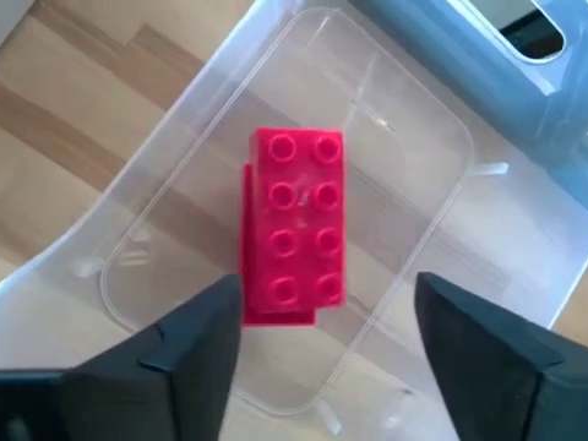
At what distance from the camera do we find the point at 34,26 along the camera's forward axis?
0.521ft

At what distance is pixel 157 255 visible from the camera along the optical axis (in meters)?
0.17

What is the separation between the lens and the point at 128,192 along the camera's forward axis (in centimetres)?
17.0

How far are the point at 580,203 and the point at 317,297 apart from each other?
195 millimetres

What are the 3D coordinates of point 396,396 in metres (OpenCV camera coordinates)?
(0.054, 0.092, 0.207)

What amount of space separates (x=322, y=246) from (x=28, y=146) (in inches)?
5.03

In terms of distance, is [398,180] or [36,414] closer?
[36,414]

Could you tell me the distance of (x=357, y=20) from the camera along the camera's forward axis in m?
0.19

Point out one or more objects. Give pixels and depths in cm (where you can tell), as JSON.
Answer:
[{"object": "clear bin", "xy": [434, 184]}, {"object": "red block", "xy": [290, 227], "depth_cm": 12.2}]

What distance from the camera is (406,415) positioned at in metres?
0.21

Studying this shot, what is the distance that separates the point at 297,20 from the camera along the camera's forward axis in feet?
0.60

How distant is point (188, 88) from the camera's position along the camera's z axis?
175 millimetres

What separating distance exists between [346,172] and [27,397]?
171 mm

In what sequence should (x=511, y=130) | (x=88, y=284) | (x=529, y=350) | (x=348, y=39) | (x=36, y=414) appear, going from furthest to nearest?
1. (x=511, y=130)
2. (x=348, y=39)
3. (x=88, y=284)
4. (x=529, y=350)
5. (x=36, y=414)

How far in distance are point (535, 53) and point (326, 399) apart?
0.22 m

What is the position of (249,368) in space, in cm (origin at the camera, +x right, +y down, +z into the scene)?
(-2.1, 6.9, 18.6)

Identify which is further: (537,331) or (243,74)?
(243,74)

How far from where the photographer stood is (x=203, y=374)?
73 mm
